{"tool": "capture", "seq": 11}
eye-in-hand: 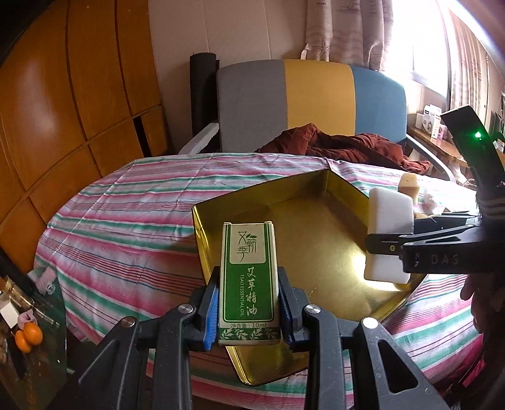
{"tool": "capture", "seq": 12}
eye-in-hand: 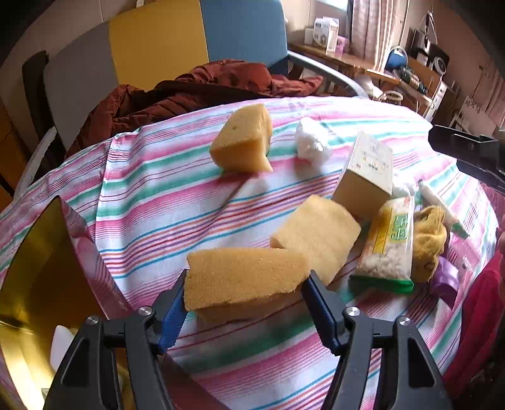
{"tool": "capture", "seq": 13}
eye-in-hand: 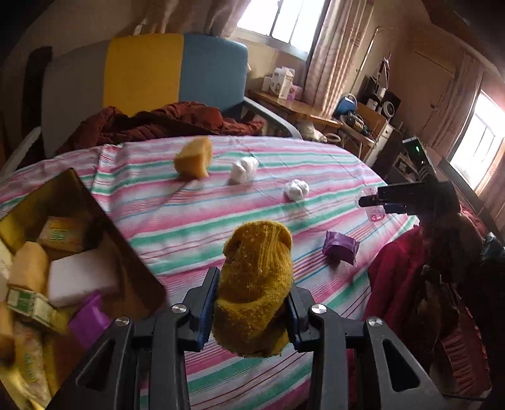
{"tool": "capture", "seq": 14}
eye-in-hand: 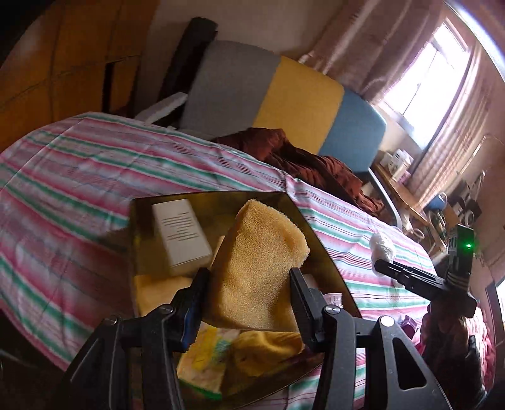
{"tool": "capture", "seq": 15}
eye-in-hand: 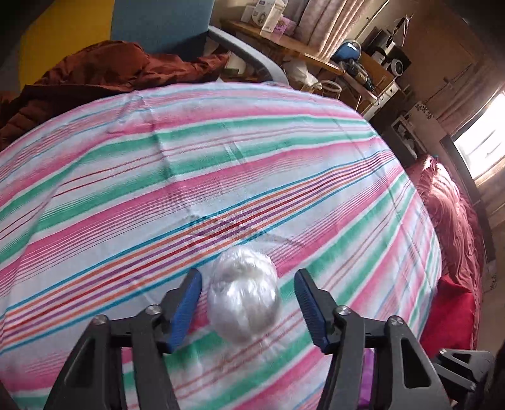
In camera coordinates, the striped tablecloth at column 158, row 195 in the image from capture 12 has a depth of 192 mm.
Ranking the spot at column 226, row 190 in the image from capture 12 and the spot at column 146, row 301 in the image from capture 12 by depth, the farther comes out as the spot at column 226, row 190 in the image from capture 12.
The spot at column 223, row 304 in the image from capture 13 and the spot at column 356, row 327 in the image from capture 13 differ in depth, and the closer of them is the spot at column 356, row 327 in the image from capture 13.
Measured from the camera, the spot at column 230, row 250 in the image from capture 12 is 110 mm away.
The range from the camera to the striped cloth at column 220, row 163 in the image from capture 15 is 174 mm.
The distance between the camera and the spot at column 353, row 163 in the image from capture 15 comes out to 268 mm.
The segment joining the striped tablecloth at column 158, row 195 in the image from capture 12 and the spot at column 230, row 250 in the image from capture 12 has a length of 126 mm.
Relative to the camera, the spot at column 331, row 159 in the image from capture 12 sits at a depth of 229 mm.
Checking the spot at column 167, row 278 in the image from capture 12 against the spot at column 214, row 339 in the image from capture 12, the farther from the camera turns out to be the spot at column 167, row 278 in the image from capture 12.
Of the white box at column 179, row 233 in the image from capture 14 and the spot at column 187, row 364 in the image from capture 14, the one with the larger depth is the white box at column 179, row 233 in the image from capture 14.
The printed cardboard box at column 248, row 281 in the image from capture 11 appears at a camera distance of 99 mm.
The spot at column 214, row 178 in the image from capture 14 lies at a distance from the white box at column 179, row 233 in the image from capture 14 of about 198 mm.
